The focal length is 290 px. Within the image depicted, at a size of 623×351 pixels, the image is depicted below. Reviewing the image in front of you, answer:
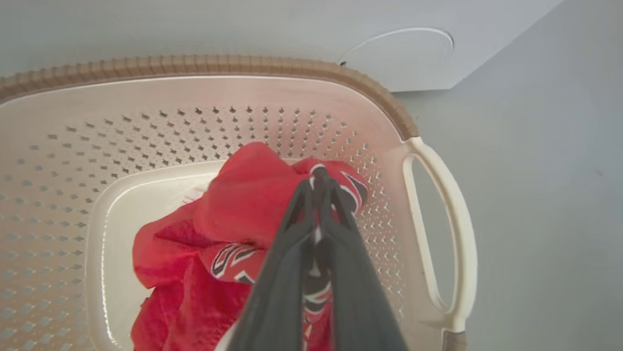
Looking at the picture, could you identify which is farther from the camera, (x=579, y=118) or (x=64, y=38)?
(x=579, y=118)

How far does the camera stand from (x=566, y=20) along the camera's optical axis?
43.2cm

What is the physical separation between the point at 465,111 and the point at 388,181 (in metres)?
0.233

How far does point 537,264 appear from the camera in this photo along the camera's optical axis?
0.340 m

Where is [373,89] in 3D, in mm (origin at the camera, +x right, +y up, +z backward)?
(43, 59, -195)

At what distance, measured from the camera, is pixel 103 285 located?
28.2cm

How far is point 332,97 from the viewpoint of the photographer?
211mm

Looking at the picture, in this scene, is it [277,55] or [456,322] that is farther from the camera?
[277,55]

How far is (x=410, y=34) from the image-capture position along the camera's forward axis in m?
0.221

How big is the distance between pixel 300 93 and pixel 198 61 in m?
0.072

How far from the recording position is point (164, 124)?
235 mm

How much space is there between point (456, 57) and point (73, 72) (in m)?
0.304

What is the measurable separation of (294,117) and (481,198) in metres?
0.269

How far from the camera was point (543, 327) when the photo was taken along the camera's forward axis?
0.323m

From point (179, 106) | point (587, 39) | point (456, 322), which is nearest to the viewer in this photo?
point (456, 322)

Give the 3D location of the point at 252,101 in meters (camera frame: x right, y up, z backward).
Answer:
(-0.045, 0.057, -0.219)

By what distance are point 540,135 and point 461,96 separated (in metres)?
0.128

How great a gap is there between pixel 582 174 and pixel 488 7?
32.9 cm

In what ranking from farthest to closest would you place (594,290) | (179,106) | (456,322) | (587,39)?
(587,39) → (594,290) → (179,106) → (456,322)

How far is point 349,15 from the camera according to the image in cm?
19.2

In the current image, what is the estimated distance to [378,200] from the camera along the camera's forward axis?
241 mm

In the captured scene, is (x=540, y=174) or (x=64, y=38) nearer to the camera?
(x=64, y=38)

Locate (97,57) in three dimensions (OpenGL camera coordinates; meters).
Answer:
(-0.154, 0.085, -0.204)
